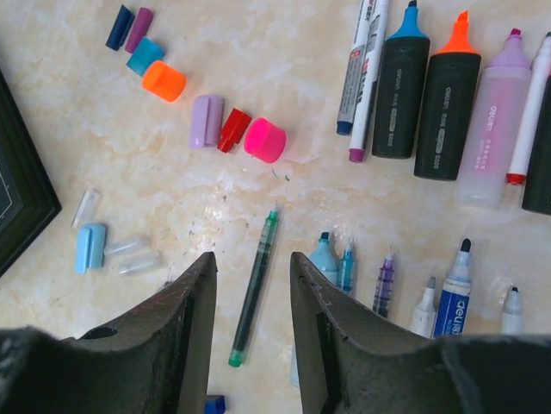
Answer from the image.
[INFO] farther-by the spot at (118,265) vs the spot at (250,309): 6.4 cm
[INFO] farther-by the spot at (133,29) vs the spot at (525,233): 12.8 cm
[INFO] farther-by the spot at (287,50) vs the spot at (532,70): 7.2 cm
[INFO] the spot at (448,186) camera distance: 22.8 cm
